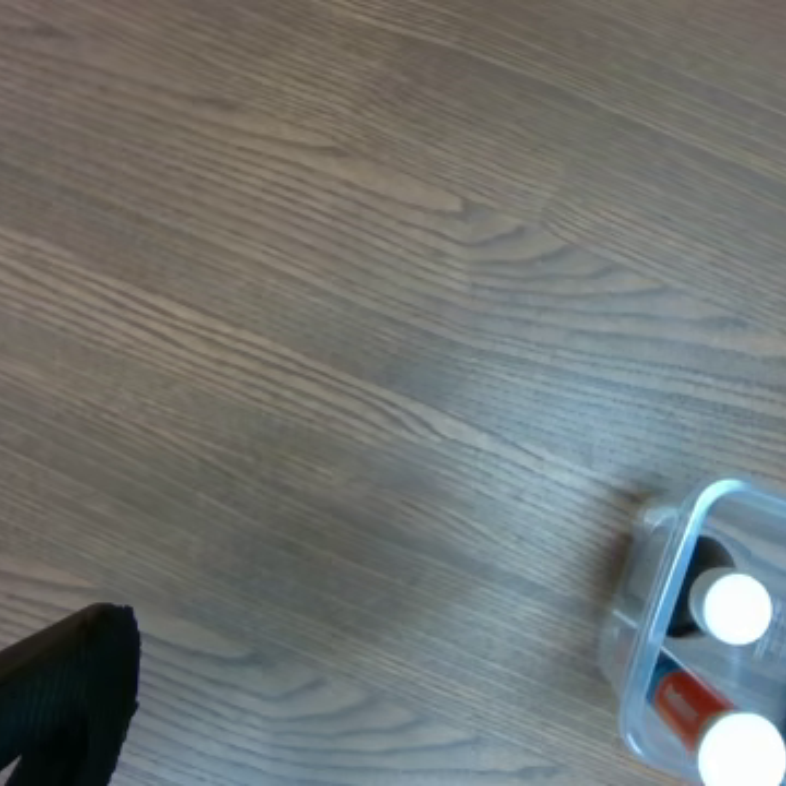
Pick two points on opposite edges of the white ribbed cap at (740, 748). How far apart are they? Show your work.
Actual size: about 3.3 cm
Edges: (699, 748), (784, 748)
Size in pixels = 784 - 699 = 85 px
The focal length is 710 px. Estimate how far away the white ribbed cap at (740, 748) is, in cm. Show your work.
Distance from the camera = focal length * actual size / size in pixels = 710 * 3.3 / 85 = 27.6 cm
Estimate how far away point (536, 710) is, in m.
0.40
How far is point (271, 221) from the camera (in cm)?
41.2
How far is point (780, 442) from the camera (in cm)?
42.5
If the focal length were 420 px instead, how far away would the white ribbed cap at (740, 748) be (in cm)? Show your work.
Distance from the camera = focal length * actual size / size in pixels = 420 * 3.3 / 85 = 16.3 cm
